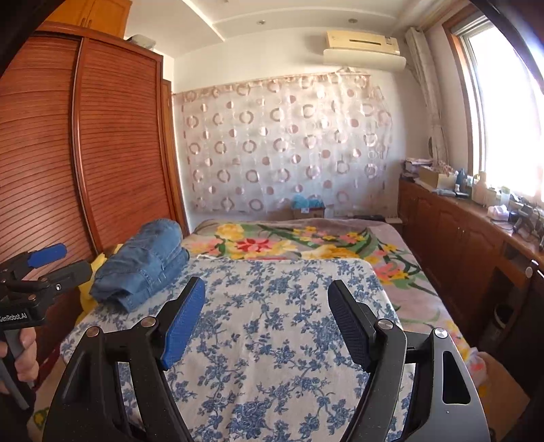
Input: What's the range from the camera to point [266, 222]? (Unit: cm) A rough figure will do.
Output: In this image, the depth of point [266, 222] is roughly 156 centimeters.
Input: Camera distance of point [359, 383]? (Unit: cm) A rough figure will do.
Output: The camera sees point [359, 383] at a depth of 21 centimeters.
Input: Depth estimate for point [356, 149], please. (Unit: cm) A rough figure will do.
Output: From the viewpoint of this photo, point [356, 149] is 186 centimeters away.
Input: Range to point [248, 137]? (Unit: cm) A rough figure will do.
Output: The distance between the lens and point [248, 137] is 203 centimeters.
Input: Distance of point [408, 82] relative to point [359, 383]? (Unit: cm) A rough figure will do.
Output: Measured in 3D, the distance from point [359, 383] to point [408, 82] is 259 centimeters.
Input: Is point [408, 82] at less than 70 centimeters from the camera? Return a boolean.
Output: False
